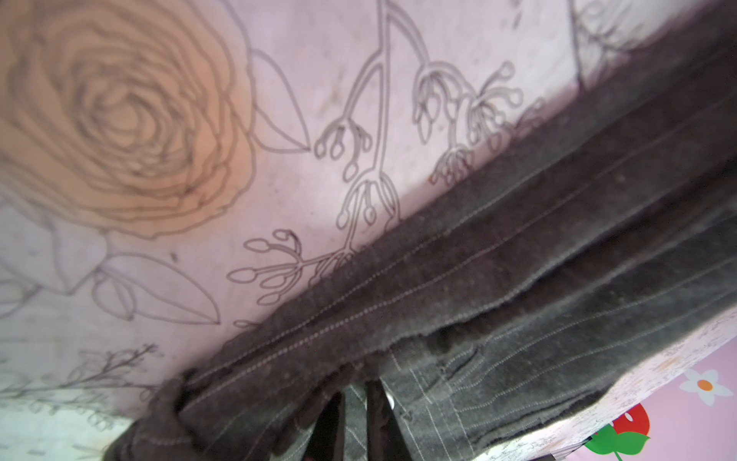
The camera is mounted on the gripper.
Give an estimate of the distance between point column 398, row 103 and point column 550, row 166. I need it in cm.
Looks like 4.2 centimetres.

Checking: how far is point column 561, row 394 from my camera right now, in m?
Roughly 0.109 metres.

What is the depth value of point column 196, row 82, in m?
Somewhere near 0.037 metres.

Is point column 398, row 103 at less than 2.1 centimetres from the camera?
no

